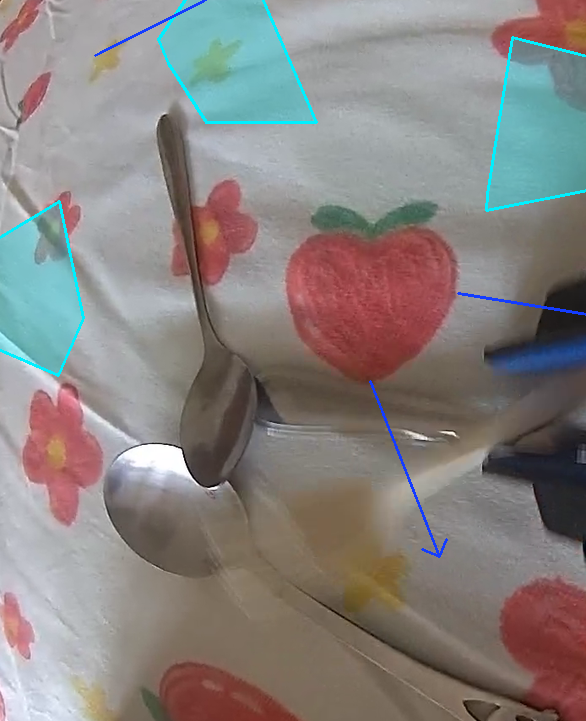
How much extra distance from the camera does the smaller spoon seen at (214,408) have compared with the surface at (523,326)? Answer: Measured from the camera, the smaller spoon seen at (214,408) sits behind the surface at (523,326) by 0.036 m.
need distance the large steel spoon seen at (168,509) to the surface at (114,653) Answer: Going straight from the large steel spoon seen at (168,509) to the surface at (114,653) covers 0.085 m.
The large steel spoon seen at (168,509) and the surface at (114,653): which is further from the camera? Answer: In this photo, of the large steel spoon seen at (168,509) and the surface at (114,653), the more distant one is the surface at (114,653).
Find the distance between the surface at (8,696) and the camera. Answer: The surface at (8,696) appears at a camera distance of 0.226 m.
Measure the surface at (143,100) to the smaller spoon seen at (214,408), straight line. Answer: As the crow flies, the surface at (143,100) to the smaller spoon seen at (214,408) is 0.139 m.
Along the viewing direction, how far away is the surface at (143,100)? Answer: The distance between the lens and the surface at (143,100) is 0.198 m.
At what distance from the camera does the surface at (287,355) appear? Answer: The z-distance from the camera to the surface at (287,355) is 0.152 m.
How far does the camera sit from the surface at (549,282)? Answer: From where the picture was taken, the surface at (549,282) is about 0.119 m away.
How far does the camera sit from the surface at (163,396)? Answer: From the lens, the surface at (163,396) is about 0.173 m away.
